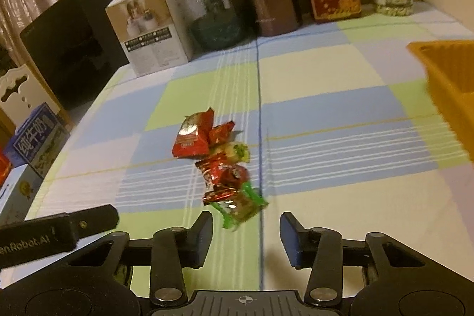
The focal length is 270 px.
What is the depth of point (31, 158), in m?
0.64
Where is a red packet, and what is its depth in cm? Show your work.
Pixel: (191, 141)
Endpoints: (189, 156), (196, 112)
Span in pixels = √((196 - 189)² + (156 - 112)²) = 45 px
Physical span ≈ 5.3 cm
Depth = focal length × physical span / span in pixels = 270 × 5.3 / 45 = 31.8 cm
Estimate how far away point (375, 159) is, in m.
0.23
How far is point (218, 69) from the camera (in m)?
0.46
